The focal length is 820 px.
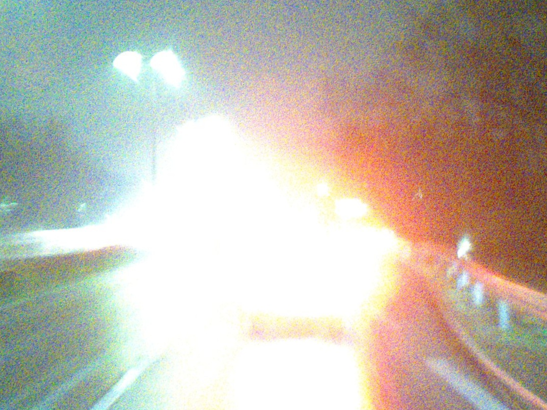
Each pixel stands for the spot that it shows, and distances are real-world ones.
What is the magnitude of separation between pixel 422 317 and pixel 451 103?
1676 centimetres

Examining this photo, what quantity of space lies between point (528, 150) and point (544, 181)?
1.25 metres

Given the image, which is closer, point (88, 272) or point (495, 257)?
point (88, 272)

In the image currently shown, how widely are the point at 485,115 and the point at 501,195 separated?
2892mm

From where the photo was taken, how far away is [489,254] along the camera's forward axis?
3093 centimetres

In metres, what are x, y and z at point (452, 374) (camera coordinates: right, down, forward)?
(1.87, 1.69, 8.45)

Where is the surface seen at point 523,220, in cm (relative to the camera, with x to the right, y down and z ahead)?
(878, 51, 2849)

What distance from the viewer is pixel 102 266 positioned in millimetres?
27643

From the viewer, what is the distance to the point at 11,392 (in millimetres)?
7510

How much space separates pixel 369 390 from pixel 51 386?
3.01 m

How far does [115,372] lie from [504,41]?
654 inches

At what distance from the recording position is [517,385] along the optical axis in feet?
26.1

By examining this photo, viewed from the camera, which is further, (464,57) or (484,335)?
(464,57)

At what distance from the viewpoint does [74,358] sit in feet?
31.1

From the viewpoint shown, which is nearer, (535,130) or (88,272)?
(88,272)

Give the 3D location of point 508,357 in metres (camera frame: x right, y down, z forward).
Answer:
(2.77, 1.71, 9.51)

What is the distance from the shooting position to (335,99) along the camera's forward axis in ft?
179

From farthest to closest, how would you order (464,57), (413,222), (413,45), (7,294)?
(413,222), (413,45), (464,57), (7,294)

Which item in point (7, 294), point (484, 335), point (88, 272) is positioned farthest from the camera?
point (88, 272)

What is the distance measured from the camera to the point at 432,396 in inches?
292

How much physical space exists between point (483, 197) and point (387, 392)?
22.7 meters

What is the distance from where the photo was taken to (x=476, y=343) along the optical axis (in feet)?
34.7

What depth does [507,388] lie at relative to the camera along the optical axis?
25.5 feet
